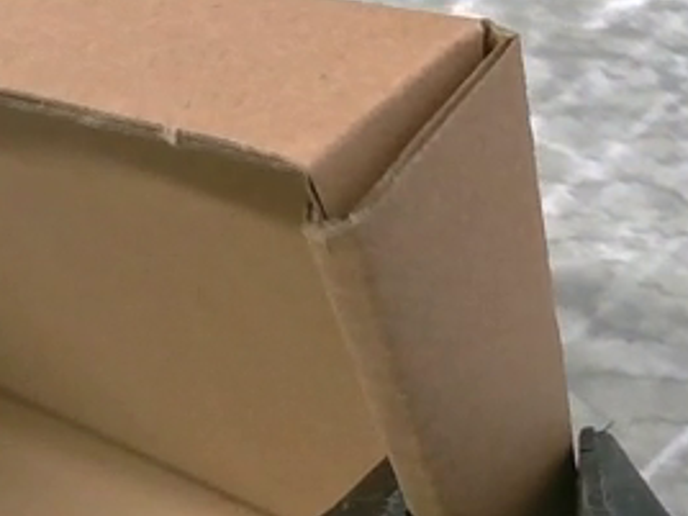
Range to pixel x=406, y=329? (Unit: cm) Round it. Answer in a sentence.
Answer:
Pixel x=406, y=329 is at a depth of 10 cm.
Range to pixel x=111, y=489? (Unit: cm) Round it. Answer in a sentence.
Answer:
Pixel x=111, y=489 is at a depth of 24 cm.
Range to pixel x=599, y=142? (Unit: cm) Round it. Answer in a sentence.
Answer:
Pixel x=599, y=142 is at a depth of 29 cm.
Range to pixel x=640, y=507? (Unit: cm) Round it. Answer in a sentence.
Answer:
Pixel x=640, y=507 is at a depth of 10 cm.
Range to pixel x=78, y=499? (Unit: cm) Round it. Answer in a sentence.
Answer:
Pixel x=78, y=499 is at a depth of 24 cm.
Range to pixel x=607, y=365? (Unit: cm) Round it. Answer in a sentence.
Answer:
Pixel x=607, y=365 is at a depth of 26 cm.
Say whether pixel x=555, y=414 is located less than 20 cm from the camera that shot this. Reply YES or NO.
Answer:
YES
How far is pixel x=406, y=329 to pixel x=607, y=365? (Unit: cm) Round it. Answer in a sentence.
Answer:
The direct distance between pixel x=406, y=329 and pixel x=607, y=365 works out to 17 cm.
